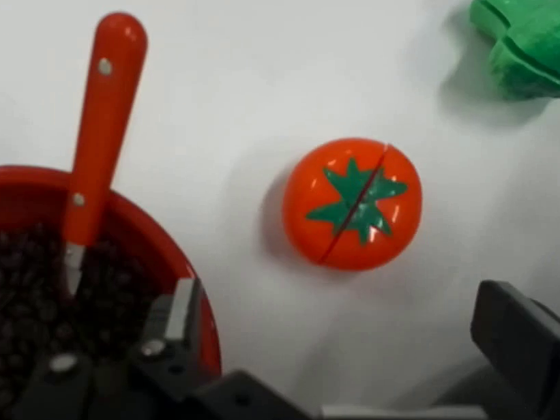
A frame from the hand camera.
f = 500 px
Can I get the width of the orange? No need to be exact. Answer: 2 inches
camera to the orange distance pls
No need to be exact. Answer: 8 inches
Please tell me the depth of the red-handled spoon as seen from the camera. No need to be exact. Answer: 7 inches
